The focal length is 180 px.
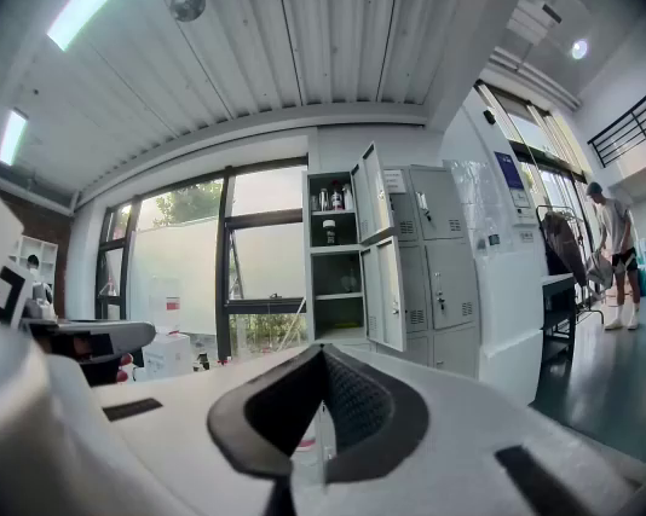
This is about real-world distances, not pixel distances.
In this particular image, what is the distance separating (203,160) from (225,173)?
0.287 meters

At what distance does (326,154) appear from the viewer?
151.3 centimetres

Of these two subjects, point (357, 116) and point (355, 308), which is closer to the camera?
point (355, 308)

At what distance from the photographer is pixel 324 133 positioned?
155.0 centimetres

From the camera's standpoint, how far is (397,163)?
1.455 meters

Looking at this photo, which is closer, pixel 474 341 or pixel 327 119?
pixel 474 341

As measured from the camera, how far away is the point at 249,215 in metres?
1.751

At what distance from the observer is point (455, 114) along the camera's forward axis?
1200mm

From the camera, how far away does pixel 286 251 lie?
1.801m

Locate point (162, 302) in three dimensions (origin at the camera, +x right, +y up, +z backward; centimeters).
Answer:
(-122.4, -34.4, -110.6)

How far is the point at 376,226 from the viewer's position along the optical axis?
751 millimetres

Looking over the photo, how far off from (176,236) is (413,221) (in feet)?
7.953

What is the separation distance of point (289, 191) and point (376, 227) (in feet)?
4.416

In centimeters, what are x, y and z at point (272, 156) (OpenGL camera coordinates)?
(-54.3, 110.3, -178.7)

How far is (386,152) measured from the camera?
1479mm

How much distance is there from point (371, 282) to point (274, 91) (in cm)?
183.9

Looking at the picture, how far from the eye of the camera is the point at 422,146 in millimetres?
1466

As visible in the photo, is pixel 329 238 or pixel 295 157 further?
pixel 295 157

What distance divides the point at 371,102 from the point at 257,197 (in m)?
1.548

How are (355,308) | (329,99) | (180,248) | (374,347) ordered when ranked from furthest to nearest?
(180,248)
(329,99)
(355,308)
(374,347)

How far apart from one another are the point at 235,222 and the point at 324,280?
117.1cm

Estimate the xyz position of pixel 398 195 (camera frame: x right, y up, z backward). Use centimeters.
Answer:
(40.5, 33.7, -90.7)

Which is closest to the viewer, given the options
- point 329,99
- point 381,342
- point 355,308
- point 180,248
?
point 381,342
